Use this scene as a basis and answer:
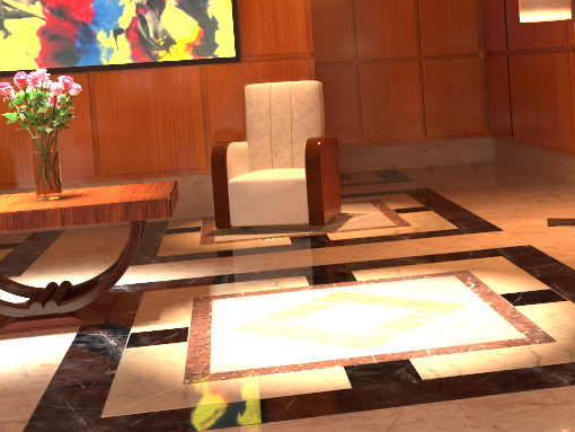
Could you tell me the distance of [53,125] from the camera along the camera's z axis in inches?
183

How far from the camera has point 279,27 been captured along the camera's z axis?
24.1 feet

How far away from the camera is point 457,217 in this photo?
6.61 metres

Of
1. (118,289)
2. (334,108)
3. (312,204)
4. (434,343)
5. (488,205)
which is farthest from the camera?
(334,108)

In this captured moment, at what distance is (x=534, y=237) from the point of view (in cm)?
567

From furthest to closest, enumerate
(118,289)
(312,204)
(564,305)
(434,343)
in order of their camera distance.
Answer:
(312,204) > (118,289) > (564,305) > (434,343)

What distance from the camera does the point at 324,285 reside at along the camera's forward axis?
490 cm

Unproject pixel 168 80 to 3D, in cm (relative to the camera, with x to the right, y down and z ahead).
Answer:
(-87, -99, 735)

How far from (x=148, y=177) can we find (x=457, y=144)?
3.61 m

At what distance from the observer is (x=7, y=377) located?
3858 millimetres

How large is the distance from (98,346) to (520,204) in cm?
368

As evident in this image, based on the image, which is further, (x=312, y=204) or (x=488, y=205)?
(x=488, y=205)

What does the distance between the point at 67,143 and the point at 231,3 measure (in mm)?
1551

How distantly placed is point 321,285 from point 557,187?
11.0 feet

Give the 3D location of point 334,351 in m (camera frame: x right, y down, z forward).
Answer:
(0.18, 0.50, 3.79)

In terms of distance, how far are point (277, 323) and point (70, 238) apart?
312 cm

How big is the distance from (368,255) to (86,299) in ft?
5.44

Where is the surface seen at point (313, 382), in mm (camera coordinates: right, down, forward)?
(93, 557, 3448)

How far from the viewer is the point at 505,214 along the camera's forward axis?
654 cm

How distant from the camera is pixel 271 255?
5.80 metres

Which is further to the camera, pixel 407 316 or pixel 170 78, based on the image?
pixel 170 78

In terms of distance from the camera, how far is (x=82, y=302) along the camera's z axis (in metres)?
4.57
